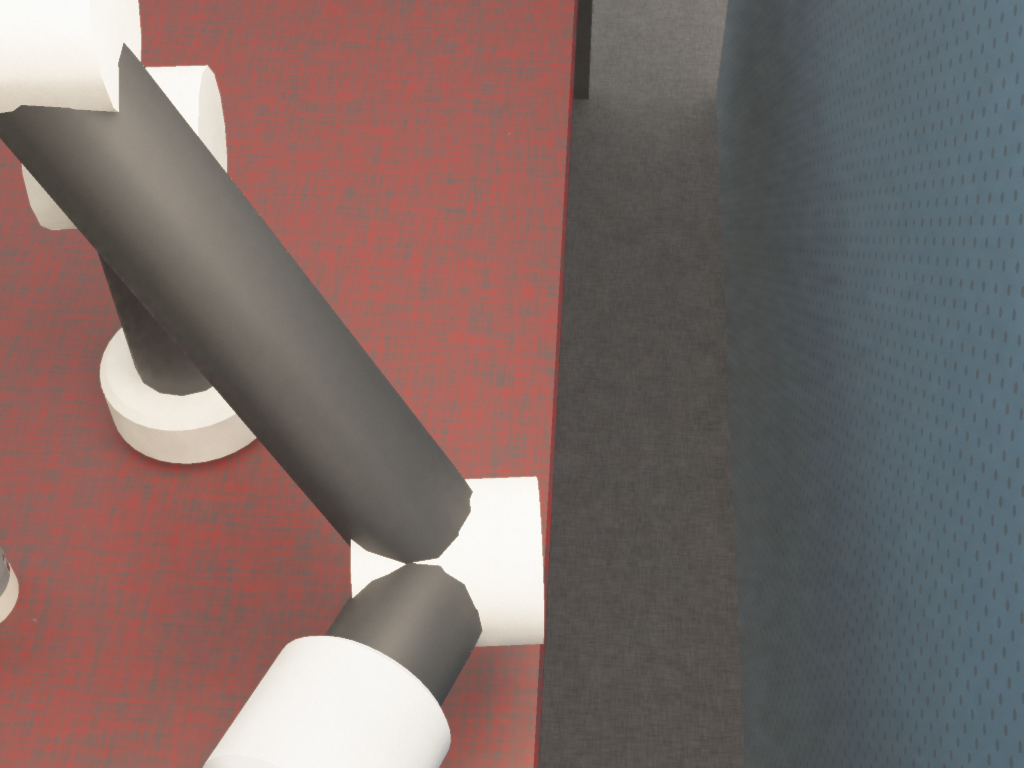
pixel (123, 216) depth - 47.5 centimeters
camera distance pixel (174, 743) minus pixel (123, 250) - 15.7 centimeters
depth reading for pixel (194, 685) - 65.9 centimeters
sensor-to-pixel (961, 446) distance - 67.9 centimeters
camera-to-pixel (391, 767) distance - 49.6 centimeters
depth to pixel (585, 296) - 182.5 centimeters
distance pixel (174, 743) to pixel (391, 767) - 18.3 centimeters
